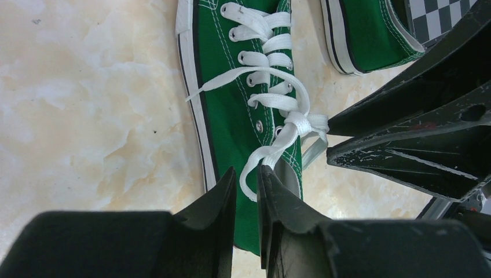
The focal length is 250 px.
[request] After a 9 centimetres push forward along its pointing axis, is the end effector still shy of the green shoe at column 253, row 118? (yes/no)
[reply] No.
